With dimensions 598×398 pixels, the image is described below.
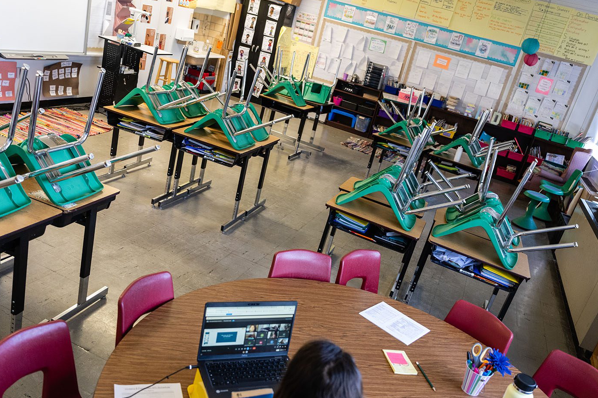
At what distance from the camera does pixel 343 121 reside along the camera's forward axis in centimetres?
1053

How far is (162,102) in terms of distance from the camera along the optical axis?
16.8ft

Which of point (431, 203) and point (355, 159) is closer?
point (431, 203)

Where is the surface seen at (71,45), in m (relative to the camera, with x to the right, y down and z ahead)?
(-3.18, -2.14, 7.10)

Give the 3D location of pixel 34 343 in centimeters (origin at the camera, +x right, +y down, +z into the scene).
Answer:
(-93, 51, 176)

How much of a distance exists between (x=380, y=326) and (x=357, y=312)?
14cm

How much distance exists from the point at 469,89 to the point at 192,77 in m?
5.45

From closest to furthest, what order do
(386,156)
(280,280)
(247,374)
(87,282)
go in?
(247,374)
(280,280)
(87,282)
(386,156)

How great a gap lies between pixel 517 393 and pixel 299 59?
9767mm

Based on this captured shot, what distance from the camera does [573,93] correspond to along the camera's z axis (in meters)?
9.37

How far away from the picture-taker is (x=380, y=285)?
460cm

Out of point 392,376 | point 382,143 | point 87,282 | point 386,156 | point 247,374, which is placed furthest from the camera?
point 386,156

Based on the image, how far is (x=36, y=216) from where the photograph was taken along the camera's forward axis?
8.65ft

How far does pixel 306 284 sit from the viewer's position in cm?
267

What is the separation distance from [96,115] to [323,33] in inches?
206

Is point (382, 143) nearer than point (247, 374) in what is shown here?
No

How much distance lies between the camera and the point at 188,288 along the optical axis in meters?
3.82

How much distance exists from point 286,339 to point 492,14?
9255 mm

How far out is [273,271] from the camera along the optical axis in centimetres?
270

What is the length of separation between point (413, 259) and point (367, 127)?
531cm

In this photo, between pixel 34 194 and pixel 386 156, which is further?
pixel 386 156

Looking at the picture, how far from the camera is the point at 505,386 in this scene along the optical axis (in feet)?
7.31

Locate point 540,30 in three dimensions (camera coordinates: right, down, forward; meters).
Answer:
(4.41, -3.08, 9.23)
